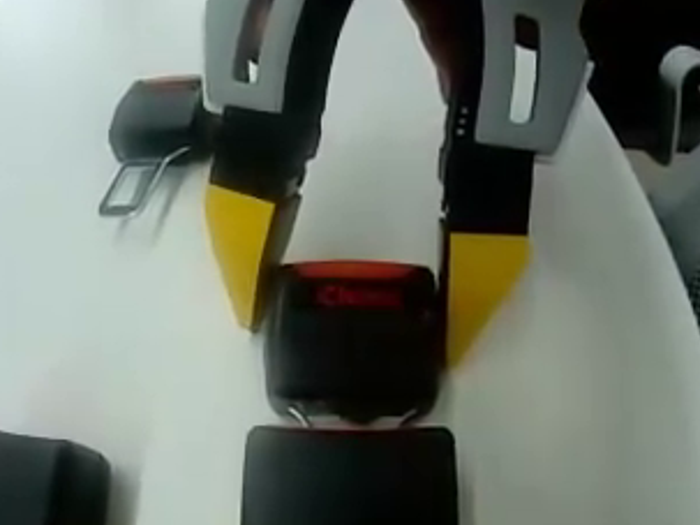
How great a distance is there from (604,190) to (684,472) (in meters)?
0.135

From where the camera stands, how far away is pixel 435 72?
271mm

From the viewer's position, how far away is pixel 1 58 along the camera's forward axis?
1.086 feet

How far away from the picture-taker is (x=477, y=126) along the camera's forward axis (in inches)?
4.53

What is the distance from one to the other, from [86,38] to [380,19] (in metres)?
0.230

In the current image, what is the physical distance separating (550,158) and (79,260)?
0.179 meters

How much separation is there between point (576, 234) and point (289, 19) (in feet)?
0.479

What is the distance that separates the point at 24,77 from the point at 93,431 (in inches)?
12.00

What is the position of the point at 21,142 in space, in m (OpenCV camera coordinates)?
(-0.194, -0.080, 0.242)

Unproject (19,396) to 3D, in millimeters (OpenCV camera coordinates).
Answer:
(-122, 45, 146)

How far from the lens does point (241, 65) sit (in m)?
0.123

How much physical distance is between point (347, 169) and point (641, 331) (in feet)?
0.459

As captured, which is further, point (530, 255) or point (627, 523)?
point (530, 255)

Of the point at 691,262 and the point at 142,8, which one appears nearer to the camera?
the point at 691,262

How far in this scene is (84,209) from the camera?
202 millimetres

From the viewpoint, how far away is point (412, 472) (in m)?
0.102

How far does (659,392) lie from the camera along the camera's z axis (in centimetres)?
15.0

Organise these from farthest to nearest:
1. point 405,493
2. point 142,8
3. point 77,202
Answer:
point 142,8, point 77,202, point 405,493

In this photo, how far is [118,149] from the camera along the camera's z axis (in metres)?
0.203

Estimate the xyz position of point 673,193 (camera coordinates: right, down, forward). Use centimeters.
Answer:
(15.3, -3.8, 19.6)

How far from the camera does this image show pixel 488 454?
138mm

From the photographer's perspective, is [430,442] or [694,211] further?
[694,211]

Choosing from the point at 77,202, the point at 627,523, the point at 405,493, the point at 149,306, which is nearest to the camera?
the point at 405,493
